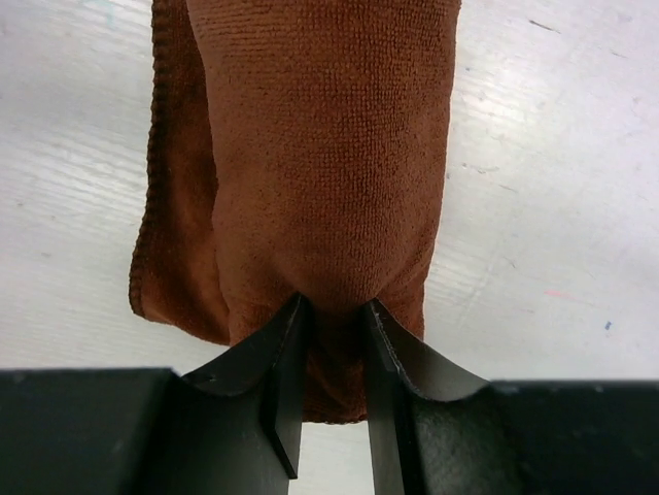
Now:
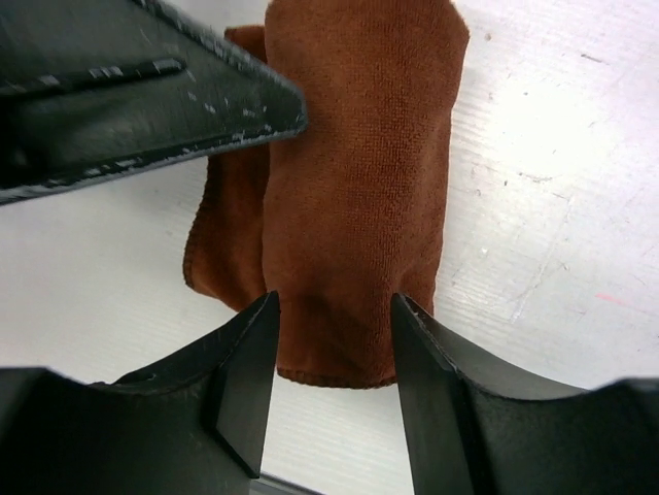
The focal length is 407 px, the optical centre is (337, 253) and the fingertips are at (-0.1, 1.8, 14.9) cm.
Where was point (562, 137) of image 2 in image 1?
[510, 121]
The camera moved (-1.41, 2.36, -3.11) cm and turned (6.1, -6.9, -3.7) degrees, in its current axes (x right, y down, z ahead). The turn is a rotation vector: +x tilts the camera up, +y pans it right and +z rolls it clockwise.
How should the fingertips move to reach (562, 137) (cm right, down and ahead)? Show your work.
In image 1: (510, 121)
Lens distortion: small
Without the rotation = (510, 121) rotated by (-6.1, 6.9, 3.7) degrees = (573, 174)
Disparity in y = 174 - 137 = 37 px
Pixels from centre = 174 - 253 = -79 px
Depth = (focal length × move down - pixels from centre × move ahead) / disparity = (407 × 2.36 - (-79) × (-3.11)) / 37 = (960.52 - 245.69) / 37 = 714.83 / 37 = 19.3 cm
Right of the camera ≈ 10.8 cm
Down from the camera ≈ -5.6 cm
Offset = (right, down, depth) - fingertips = (10.8, -5.6, 19.3) - (-0.1, 1.8, 14.9) = (10.9, -7.4, 4.4) cm
Is that point where the fingertips would close? no
